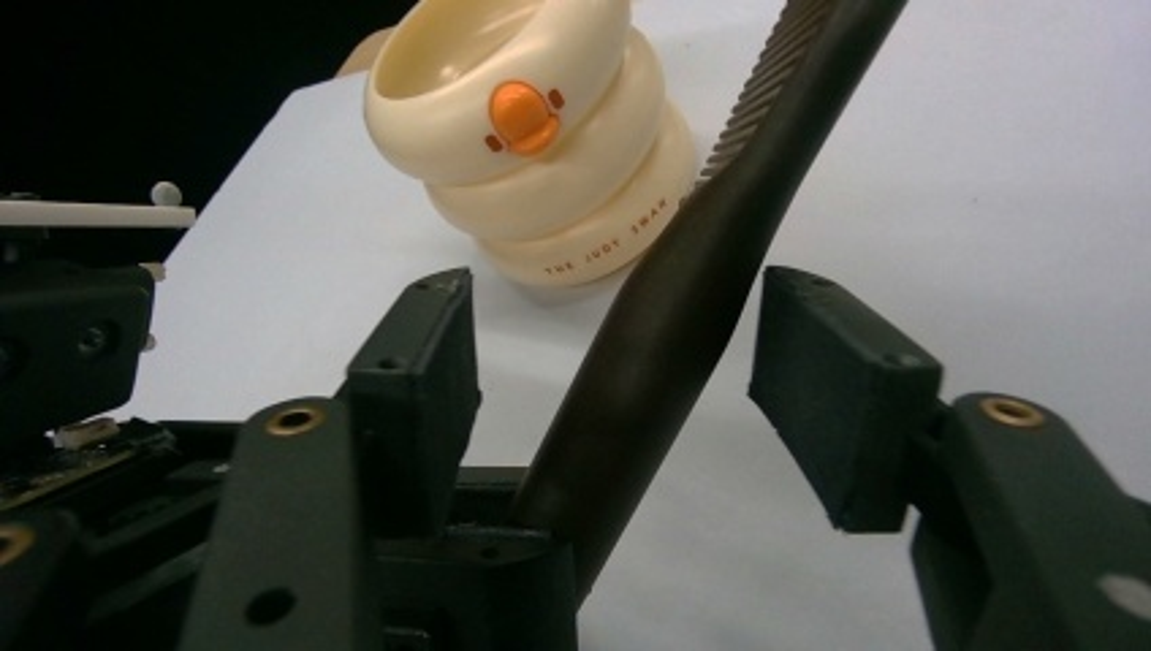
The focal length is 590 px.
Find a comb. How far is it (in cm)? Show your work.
Position in the image: (677, 307)
Opposite edges: (648, 251), (745, 301)
Apparent size = √((745 − 648)² + (301 − 251)²) = 109 px
Physical size ≈ 1.8 cm
Distance from the camera = focal length × physical size / apparent size = 590 × 1.8 / 109 = 9.7 cm
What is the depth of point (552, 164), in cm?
19.5
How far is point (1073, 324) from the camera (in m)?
0.155
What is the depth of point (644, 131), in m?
0.206
